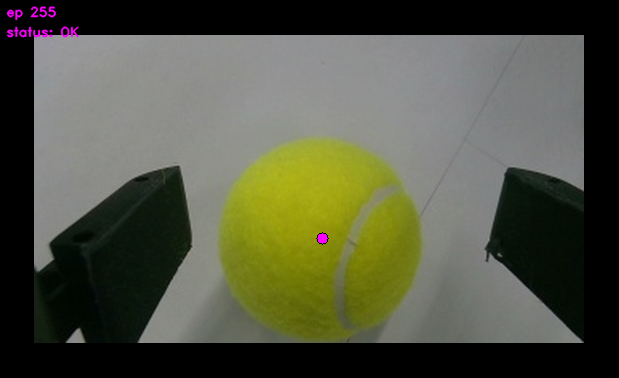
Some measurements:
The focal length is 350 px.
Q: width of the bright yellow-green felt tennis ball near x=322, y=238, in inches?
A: 2.4 inches.
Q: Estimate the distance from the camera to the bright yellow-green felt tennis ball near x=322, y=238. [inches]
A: 3.4 inches.
